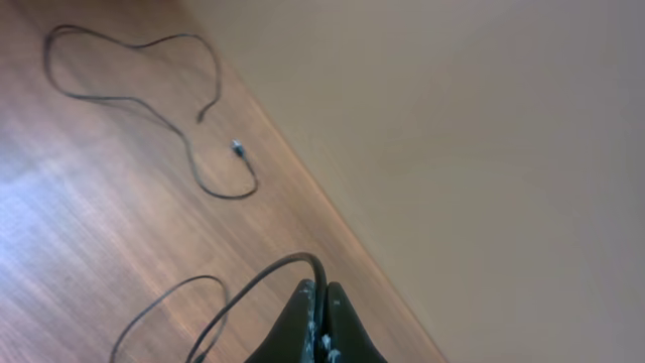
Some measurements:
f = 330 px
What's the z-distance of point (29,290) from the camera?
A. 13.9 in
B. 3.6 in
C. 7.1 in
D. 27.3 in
A
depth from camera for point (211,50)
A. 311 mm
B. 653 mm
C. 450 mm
B
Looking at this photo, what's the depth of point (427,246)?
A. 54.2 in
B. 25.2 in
B
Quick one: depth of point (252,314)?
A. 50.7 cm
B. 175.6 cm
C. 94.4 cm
A
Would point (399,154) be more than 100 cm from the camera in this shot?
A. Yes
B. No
B
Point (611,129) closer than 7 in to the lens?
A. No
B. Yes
A
